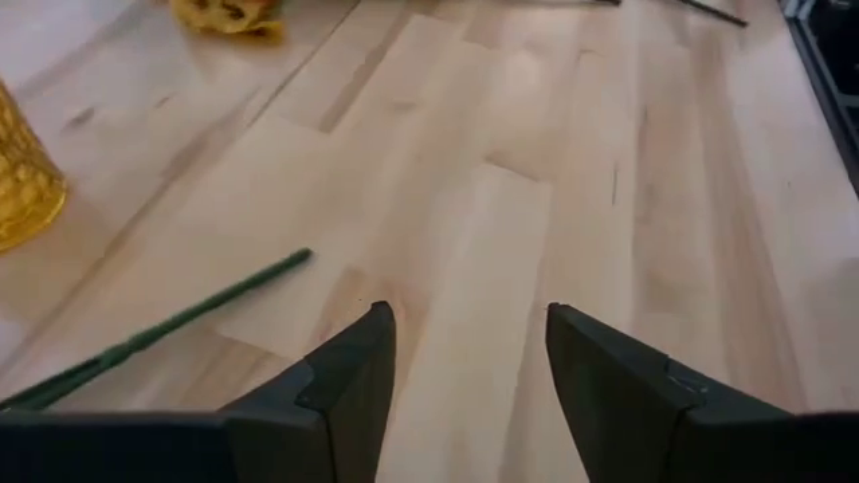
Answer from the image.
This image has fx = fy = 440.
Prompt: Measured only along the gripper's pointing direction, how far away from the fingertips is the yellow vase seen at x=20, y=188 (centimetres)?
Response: I'd say 8.0 cm.

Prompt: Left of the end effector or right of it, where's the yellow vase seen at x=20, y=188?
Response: Left!

